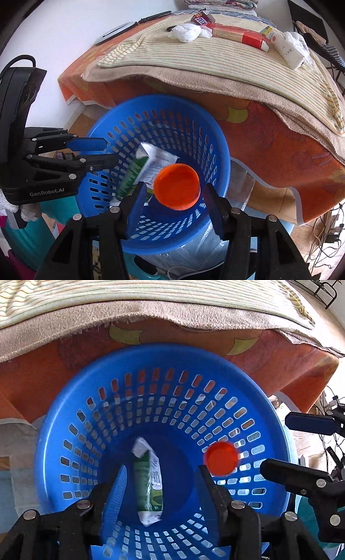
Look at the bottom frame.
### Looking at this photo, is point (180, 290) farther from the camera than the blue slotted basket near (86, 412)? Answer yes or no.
No

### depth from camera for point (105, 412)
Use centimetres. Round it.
It's 24 cm away.

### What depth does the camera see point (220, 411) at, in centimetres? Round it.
It's 26 cm away.

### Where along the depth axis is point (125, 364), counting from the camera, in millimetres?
Maybe 185 mm.

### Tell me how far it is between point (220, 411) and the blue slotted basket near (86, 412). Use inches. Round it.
Approximately 7 in.

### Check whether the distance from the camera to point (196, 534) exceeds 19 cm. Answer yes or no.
Yes

